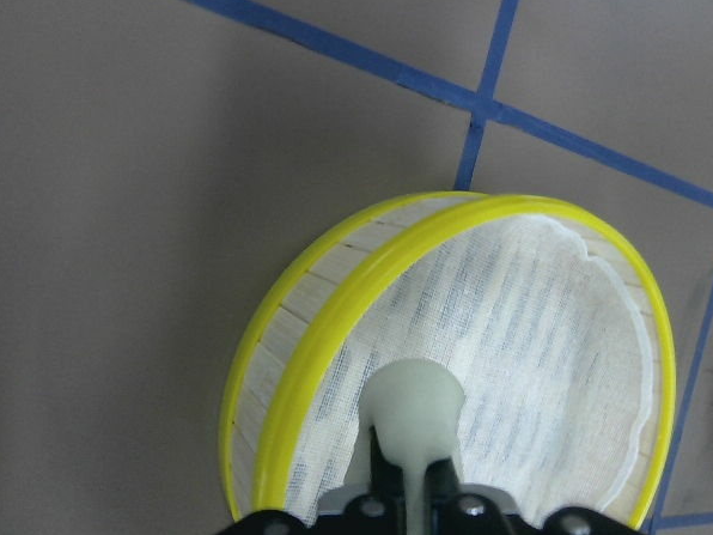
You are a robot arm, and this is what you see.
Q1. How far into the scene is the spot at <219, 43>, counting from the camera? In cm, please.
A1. 21.5

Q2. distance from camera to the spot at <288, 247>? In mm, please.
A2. 241

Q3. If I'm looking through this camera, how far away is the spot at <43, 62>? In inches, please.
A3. 7.5

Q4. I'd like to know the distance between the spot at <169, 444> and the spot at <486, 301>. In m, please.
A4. 0.153

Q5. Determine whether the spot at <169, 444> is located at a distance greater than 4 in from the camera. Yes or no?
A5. yes

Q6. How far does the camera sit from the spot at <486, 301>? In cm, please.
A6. 26.1

